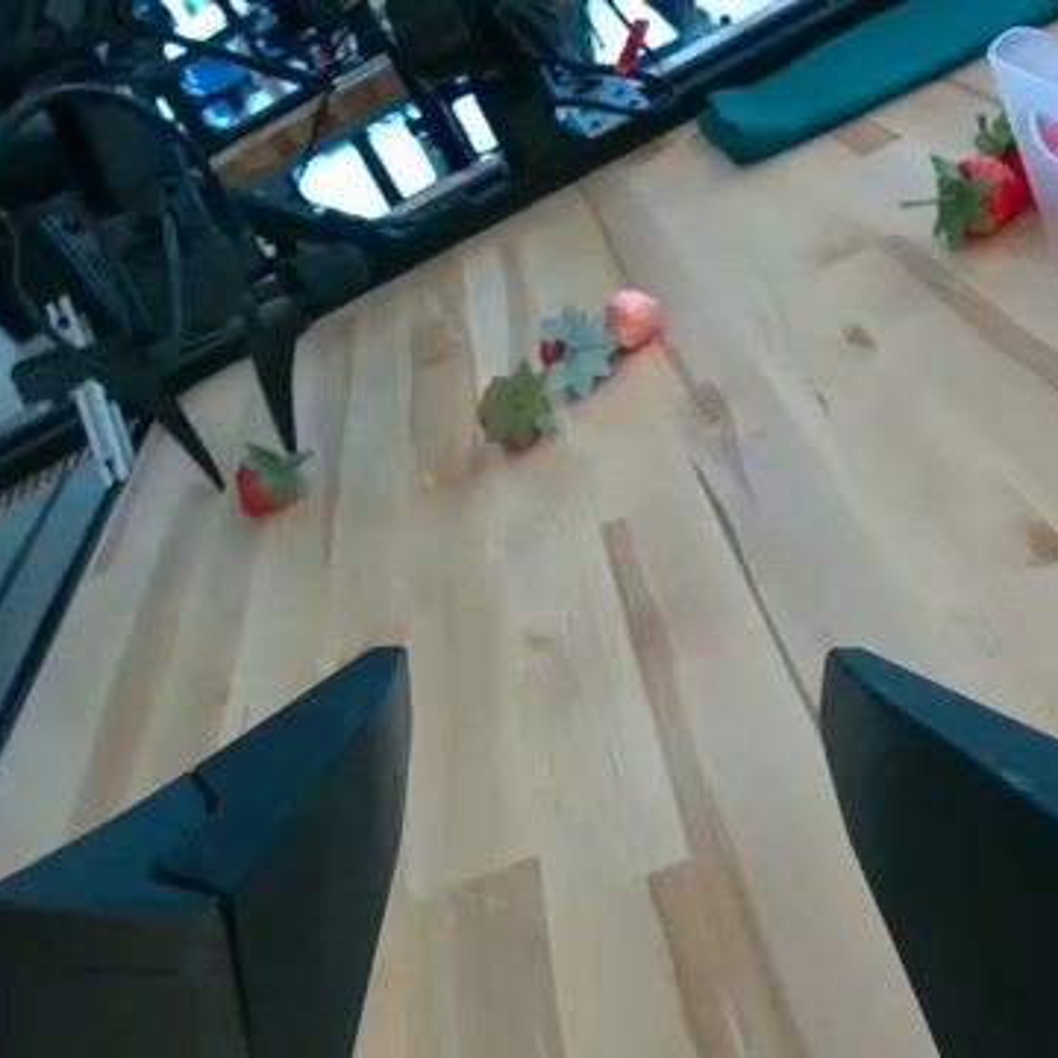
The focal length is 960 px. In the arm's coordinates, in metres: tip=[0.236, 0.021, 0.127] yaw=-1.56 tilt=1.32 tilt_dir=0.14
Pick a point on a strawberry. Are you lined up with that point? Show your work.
Strawberry: at (983, 195)
Where the gripper would land if lowered vertically: below the picture
Offset right in the picture ≈ 0.130 m
Offset up in the picture ≈ 0.324 m
Picture right, in the arm's axes = (cos(yaw), sin(yaw)) = (cos(-1.56), sin(-1.56)) = (0.011, -1.000)
Picture up, in the arm's axes = (-sin(yaw), cos(yaw)) = (1.000, 0.011)
Move = offset right × picture right + offset up × picture up = 0.130 × (0.011, -1.000) + 0.324 × (1.000, 0.011) = (0.325, -0.126) m
Target = tip + move = (0.236, 0.021) + (0.325, -0.126) = (0.561, -0.105) m
Distance to move = √(0.325² + (-0.126)²) = 0.349 m
Lined up (within 0.02 m)? 0.349 ≥ 0.02, so no
